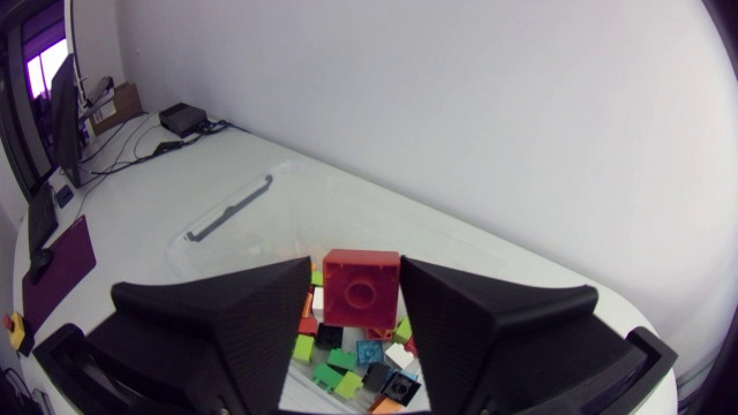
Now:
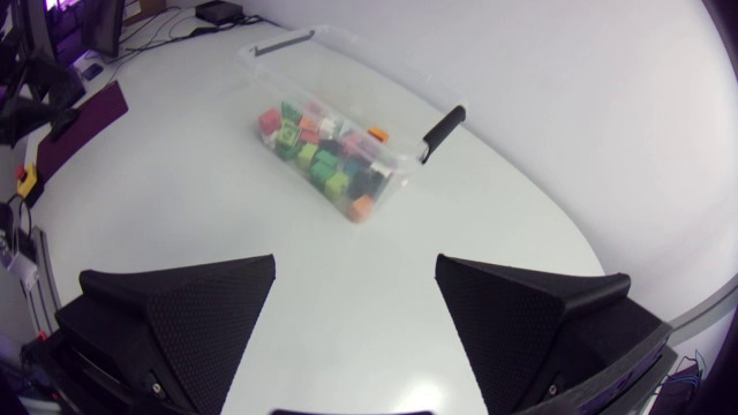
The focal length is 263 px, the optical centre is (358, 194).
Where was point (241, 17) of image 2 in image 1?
[206, 125]
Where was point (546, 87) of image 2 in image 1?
[581, 160]
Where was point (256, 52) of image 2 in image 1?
[192, 238]
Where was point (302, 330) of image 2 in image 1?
out of view
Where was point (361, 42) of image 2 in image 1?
[341, 184]
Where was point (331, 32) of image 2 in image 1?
[295, 170]
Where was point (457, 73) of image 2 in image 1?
[470, 167]
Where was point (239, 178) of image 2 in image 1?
hidden
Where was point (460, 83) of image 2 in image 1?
[476, 179]
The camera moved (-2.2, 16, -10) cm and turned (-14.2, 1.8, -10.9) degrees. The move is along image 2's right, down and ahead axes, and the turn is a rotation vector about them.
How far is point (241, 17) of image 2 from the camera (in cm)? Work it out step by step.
In image 1: (206, 125)
Lens distortion: too large to triangulate
Depth by eye ~ 74.5 cm
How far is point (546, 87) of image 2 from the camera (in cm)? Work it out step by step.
In image 1: (581, 160)
Lens distortion: too large to triangulate
Depth by eye ~ 40.9 cm
